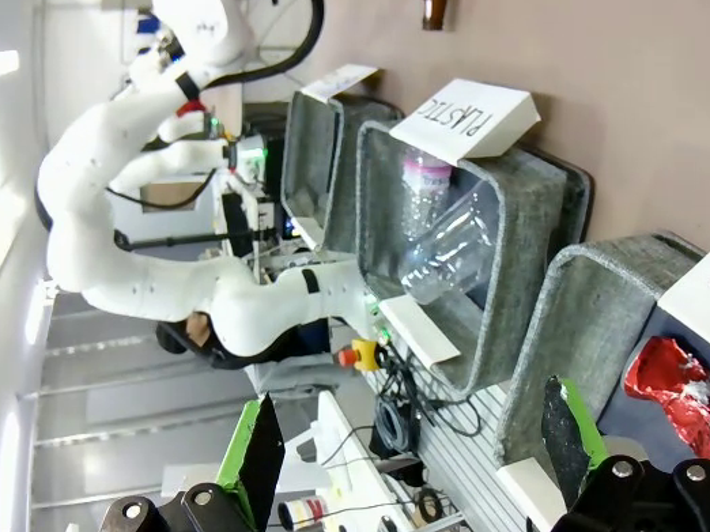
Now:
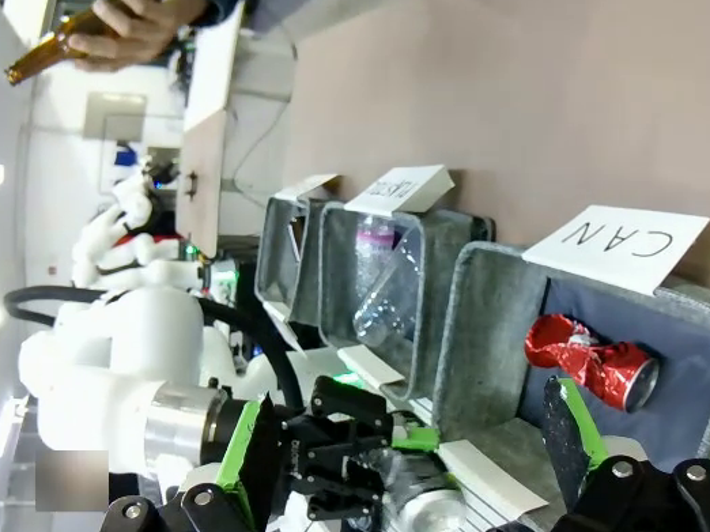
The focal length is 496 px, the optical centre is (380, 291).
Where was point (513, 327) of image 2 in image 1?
[608, 335]
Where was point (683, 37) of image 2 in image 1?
out of view
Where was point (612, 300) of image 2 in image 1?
out of view
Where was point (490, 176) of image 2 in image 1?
[590, 114]
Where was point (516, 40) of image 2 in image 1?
out of view
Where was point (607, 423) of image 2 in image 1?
hidden
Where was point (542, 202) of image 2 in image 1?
[664, 172]
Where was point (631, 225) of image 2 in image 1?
out of view
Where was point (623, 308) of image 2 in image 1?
out of view
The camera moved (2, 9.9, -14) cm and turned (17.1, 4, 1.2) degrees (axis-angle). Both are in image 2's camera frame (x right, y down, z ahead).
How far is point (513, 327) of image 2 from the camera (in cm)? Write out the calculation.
Same point in image 1: (608, 335)
Lens distortion: too large to triangulate
Depth ≈ 47.9 cm
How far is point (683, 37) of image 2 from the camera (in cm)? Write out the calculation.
Same point in image 1: out of view, so can't triangulate
Depth ≈ 33.0 cm
